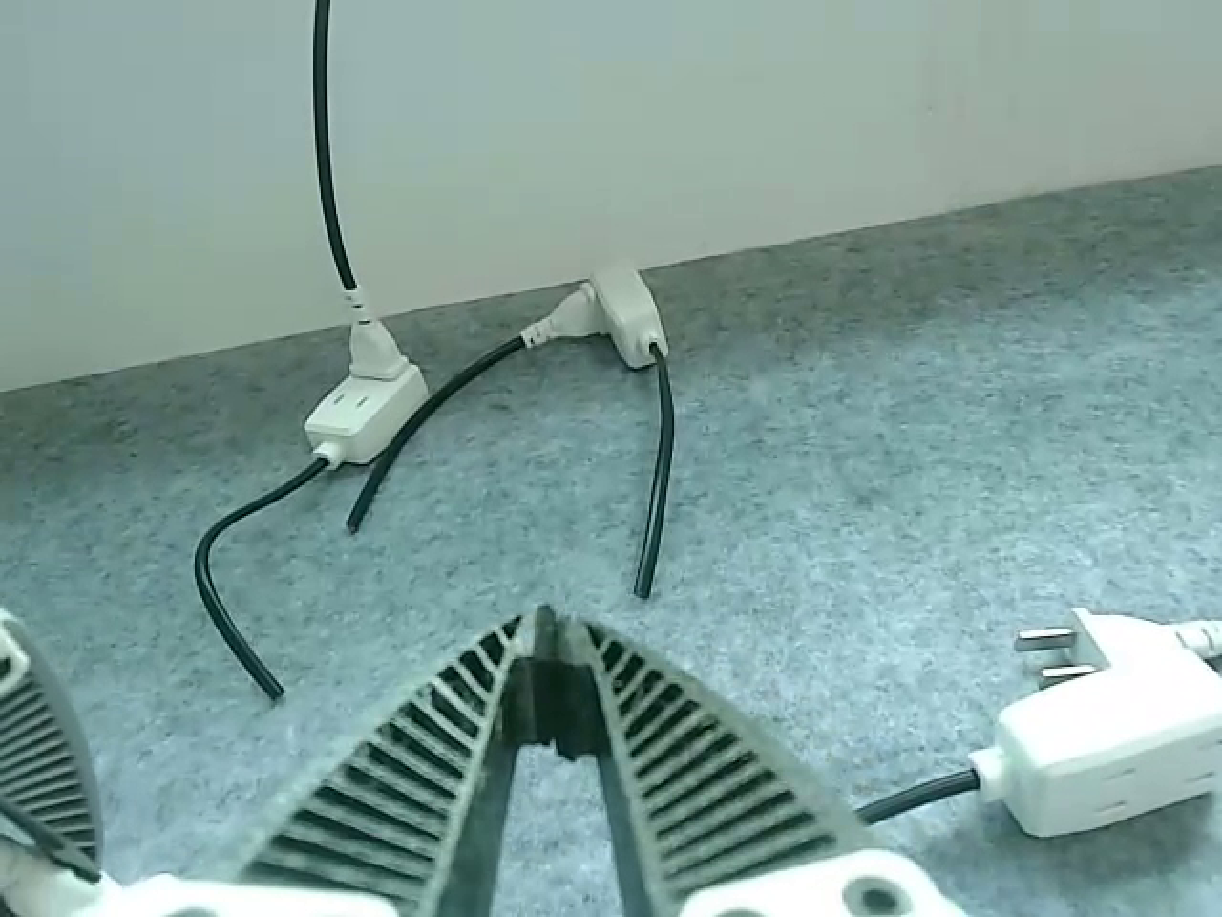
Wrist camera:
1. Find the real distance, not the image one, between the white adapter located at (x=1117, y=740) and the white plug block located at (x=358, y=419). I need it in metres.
~0.27 metres.
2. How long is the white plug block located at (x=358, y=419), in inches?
~2 inches.
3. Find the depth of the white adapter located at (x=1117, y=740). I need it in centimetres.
~18 centimetres.
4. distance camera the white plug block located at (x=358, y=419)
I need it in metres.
~0.34 metres.
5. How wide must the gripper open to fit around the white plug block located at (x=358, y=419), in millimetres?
~32 millimetres.
